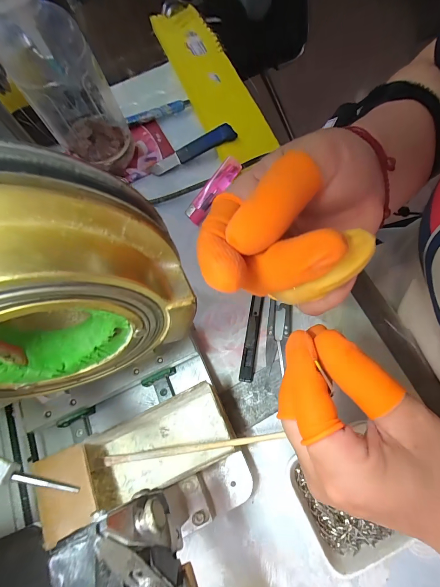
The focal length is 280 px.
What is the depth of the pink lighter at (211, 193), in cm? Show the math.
Edges: (237, 160), (190, 220)
True size ≈ 8.2 cm
Size in pixels = √((237 − 190)² + (220 − 160)²) = 76 px
Depth = focal length × true size / size in pixels = 280 × 8.2 / 76 = 30.2 cm
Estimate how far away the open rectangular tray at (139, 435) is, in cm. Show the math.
Edges: (37, 508), (225, 414)
True size ≈ 15.0 cm
Size in pixels = √((225 − 37)² + (508 − 414)²) = 210 px
Depth = focal length × true size / size in pixels = 280 × 15.0 / 210 = 20.0 cm
